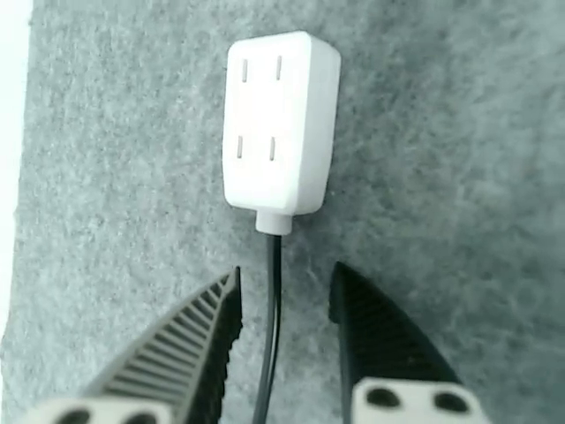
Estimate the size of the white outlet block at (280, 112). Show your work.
True span ≈ 6.0 cm
Edges: (271, 234), (286, 33)
Span in the image = √((286 − 271)² + (234 − 33)²) = 202 px
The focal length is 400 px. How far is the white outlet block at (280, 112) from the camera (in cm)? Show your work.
Depth = focal length × true span / span in the image = 400 × 6.0 / 202 = 11.9 cm
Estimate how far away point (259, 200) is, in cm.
12.5
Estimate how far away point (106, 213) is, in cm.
21.9
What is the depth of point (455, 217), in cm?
11.0
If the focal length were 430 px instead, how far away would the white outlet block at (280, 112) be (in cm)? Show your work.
Depth = focal length × true span / span in the image = 430 × 6.0 / 202 = 12.8 cm
